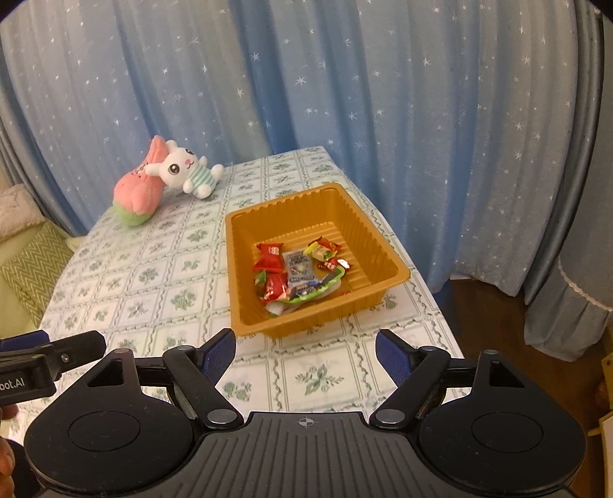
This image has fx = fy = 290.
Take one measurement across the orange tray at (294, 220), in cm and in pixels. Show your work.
True size: about 20.9 cm
Edge pixels: (229, 282), (382, 236)
Apparent size = sqrt((382 - 229)^2 + (282 - 236)^2) = 160 px
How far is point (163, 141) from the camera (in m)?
0.624
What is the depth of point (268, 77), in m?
0.740
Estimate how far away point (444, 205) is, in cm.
88.5
